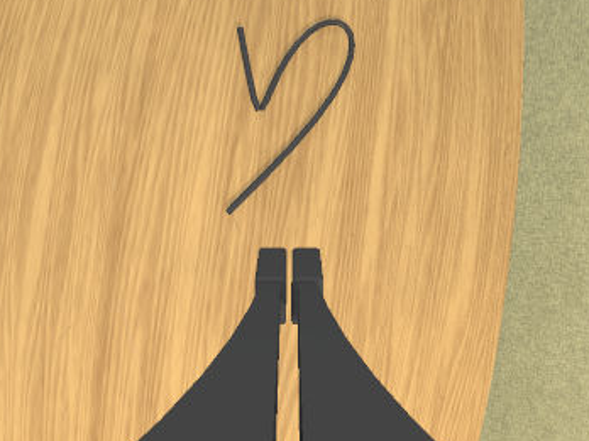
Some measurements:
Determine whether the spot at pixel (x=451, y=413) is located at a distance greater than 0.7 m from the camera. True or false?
False.
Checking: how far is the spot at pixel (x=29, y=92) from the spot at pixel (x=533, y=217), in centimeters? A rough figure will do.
About 73 cm.
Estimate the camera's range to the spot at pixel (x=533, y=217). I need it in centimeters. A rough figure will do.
About 78 cm.
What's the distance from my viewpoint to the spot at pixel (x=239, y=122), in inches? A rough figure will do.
It's about 13 in away.
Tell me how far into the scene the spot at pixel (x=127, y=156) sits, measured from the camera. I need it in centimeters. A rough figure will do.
The depth is 30 cm.
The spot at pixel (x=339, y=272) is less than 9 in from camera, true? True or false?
False.
